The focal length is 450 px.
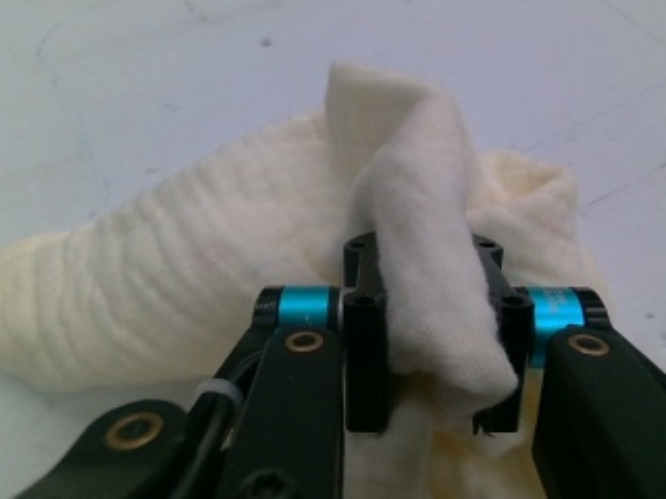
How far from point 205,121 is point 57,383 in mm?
116

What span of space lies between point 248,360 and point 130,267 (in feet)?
0.257

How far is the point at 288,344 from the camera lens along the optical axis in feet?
0.236

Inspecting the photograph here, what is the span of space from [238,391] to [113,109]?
170mm

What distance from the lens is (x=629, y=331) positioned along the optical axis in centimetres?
14.7

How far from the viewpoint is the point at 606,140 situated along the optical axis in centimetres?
19.5

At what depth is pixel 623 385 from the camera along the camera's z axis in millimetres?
58

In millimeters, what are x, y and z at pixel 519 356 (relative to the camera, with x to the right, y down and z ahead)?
(33, 19, 78)

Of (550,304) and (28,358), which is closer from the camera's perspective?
(550,304)

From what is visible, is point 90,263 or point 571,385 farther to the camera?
point 90,263

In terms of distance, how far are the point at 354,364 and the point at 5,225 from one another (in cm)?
15.0

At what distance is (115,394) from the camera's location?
0.408 ft

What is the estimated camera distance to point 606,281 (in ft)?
0.514

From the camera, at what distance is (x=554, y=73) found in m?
0.217

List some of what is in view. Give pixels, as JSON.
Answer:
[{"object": "cloth", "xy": [423, 281]}]

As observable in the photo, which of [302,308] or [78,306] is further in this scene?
[78,306]

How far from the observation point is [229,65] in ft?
0.704

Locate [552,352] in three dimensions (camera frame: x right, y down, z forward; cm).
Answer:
(3.5, 1.6, 6.9)
